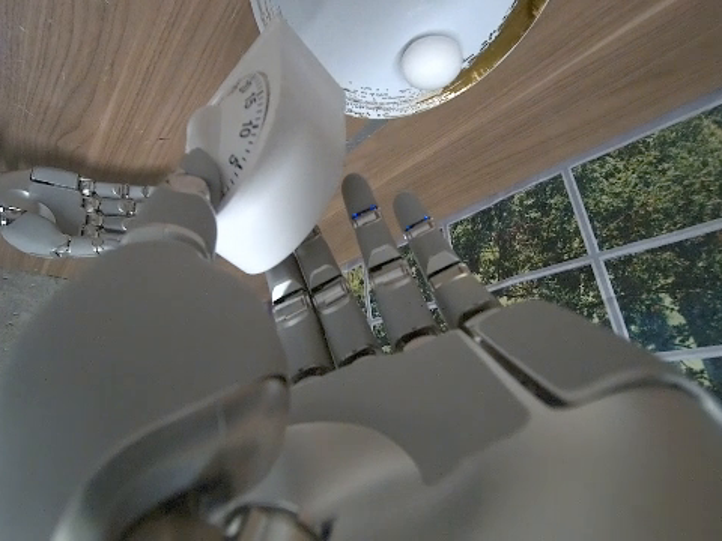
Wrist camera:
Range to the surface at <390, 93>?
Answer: 38.9 cm from the camera.
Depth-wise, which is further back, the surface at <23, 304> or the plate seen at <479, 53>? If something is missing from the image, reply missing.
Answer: The surface at <23, 304> is further.
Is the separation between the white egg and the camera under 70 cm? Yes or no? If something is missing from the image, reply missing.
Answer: Yes.
